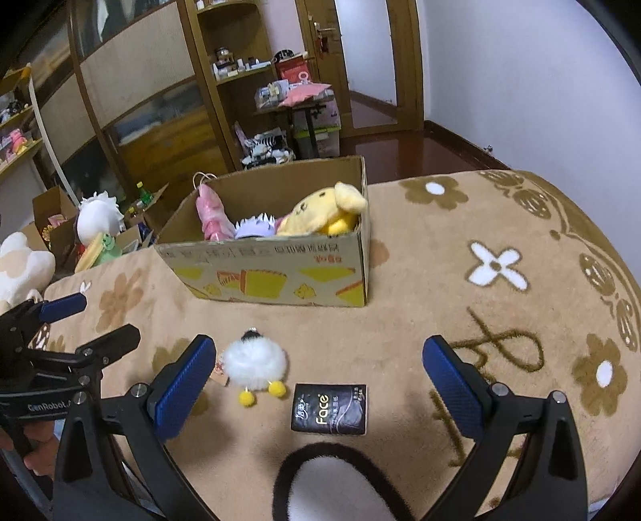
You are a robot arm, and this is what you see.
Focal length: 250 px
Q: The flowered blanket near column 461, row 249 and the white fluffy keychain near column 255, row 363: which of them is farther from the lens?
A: flowered blanket
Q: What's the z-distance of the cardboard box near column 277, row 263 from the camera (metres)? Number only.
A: 0.230
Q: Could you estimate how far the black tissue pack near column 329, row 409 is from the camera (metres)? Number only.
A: 0.183
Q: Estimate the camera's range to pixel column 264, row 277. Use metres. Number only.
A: 0.254
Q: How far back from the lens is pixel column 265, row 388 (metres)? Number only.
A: 0.226
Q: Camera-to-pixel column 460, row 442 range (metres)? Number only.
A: 0.151
